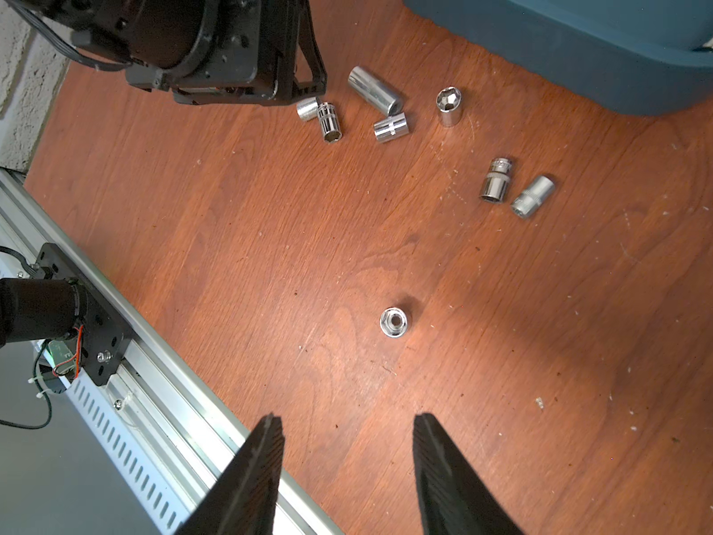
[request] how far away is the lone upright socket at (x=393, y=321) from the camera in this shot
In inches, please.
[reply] The depth is 8.5 inches.
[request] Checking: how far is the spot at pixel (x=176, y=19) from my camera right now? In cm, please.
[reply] About 13.8 centimeters from the camera.
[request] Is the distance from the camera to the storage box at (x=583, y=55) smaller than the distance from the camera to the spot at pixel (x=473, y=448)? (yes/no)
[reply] Yes
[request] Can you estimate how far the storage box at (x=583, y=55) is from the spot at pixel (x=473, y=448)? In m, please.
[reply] That's roughly 0.222 meters.
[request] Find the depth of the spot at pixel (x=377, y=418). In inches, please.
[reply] About 8.8 inches.
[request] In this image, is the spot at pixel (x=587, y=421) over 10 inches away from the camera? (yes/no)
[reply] No
